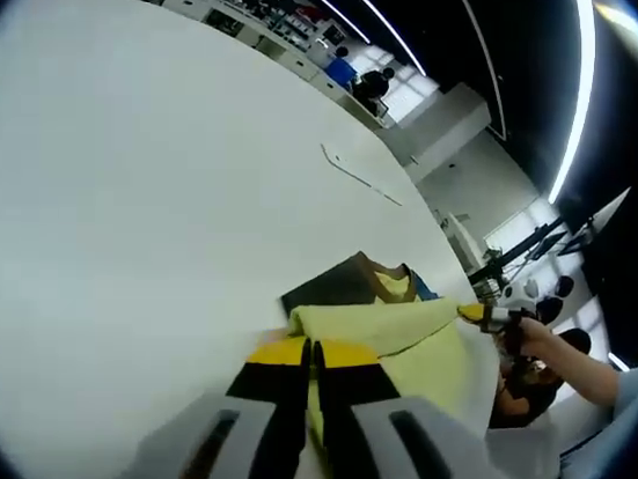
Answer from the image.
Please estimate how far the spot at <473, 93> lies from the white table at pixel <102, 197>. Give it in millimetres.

Approx. 4907 millimetres.

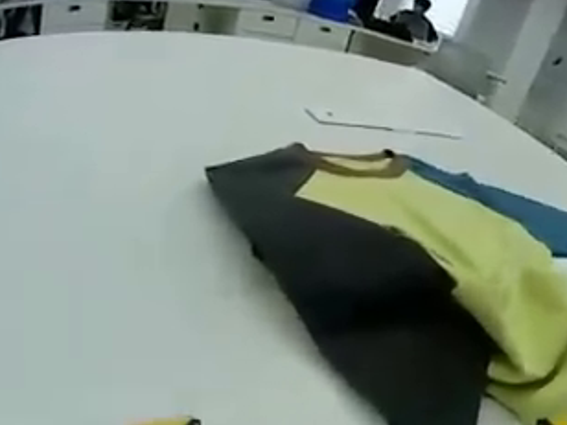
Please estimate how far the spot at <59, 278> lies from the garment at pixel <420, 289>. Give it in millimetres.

Approx. 215 millimetres.

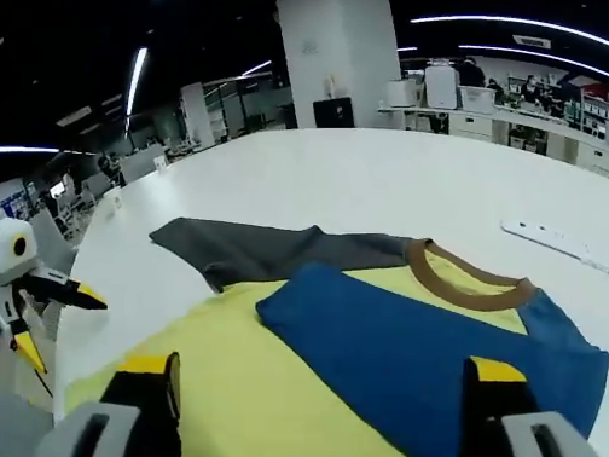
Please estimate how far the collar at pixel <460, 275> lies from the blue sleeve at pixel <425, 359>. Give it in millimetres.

Approx. 104 millimetres.

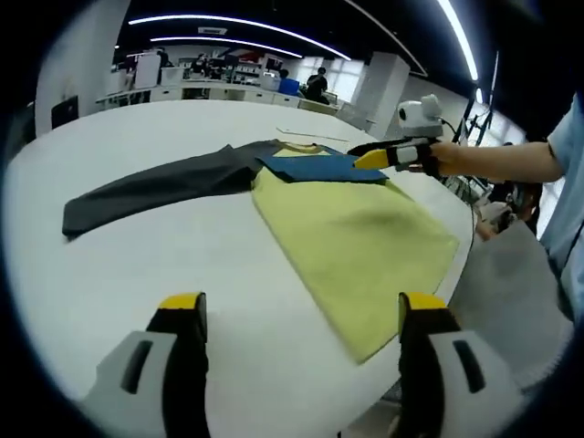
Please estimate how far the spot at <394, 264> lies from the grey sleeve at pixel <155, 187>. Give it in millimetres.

Approx. 331 millimetres.

